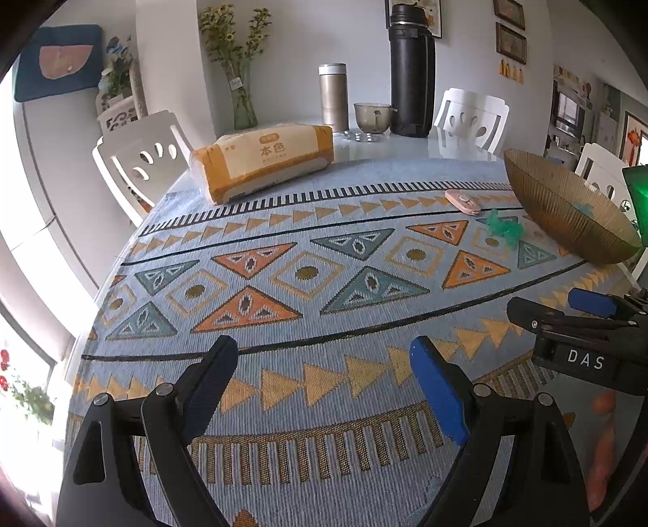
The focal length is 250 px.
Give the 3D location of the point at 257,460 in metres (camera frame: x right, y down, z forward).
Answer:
(-0.034, 0.101, 0.101)

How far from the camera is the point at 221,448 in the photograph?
10.5 centimetres

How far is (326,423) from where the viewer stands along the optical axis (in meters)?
0.117

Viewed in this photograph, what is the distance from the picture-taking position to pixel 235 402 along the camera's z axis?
12.7 centimetres

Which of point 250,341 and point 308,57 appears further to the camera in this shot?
point 308,57

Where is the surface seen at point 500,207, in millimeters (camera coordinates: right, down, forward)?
(253, -89, 276)

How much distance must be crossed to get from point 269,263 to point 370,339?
0.362 feet

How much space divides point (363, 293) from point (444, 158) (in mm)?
402

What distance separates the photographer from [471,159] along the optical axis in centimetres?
43.5

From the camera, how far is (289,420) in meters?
0.119

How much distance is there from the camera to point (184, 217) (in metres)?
0.294

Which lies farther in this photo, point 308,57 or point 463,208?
point 308,57

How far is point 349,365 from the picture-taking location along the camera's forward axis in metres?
0.143

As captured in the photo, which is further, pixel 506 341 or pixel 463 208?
pixel 463 208

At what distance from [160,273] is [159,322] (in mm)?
68

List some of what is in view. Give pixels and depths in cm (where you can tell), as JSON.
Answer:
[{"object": "yellow tissue pack", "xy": [263, 166], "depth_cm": 30.2}, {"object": "beige flask", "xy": [332, 95], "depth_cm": 49.8}, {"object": "smoky glass cup", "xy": [372, 115]}, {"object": "tall black thermos", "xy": [412, 72], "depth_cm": 42.9}]

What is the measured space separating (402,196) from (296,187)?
0.143 m

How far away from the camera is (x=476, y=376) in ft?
0.411
